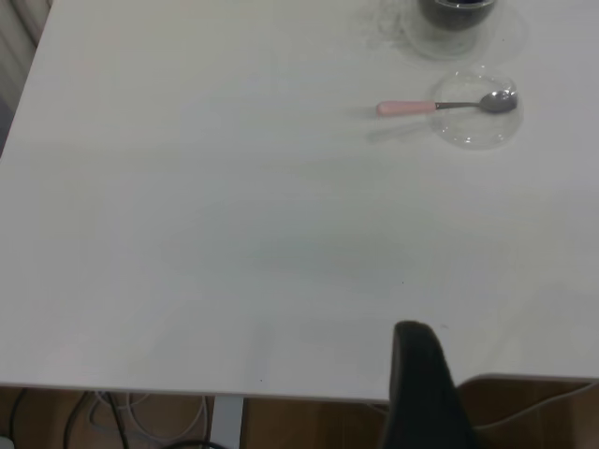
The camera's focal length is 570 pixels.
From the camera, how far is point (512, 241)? Roughly 49.5 cm
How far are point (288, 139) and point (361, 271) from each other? Roughly 15.1 cm
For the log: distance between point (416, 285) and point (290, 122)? Roughly 20.1 cm
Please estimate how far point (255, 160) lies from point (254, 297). Roughly 13.6 cm
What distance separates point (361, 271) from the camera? Roughly 48.9 cm
